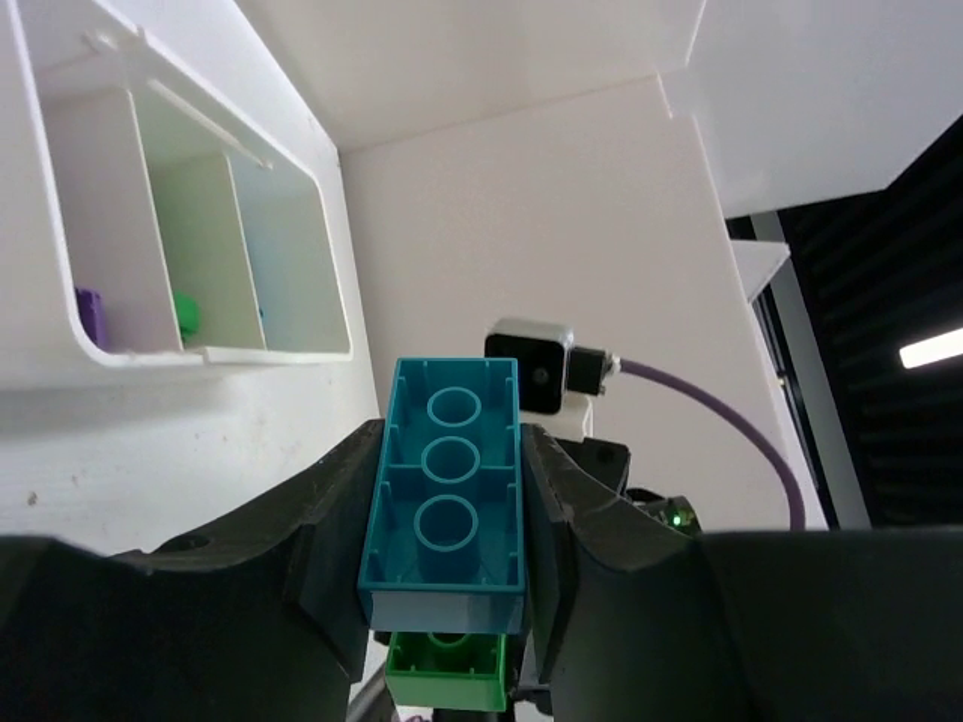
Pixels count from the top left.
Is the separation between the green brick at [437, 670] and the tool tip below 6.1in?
Yes.
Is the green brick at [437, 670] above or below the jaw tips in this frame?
Below.
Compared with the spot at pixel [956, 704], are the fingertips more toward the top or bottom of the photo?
Top.
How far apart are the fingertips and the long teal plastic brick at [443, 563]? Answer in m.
approx 0.046m
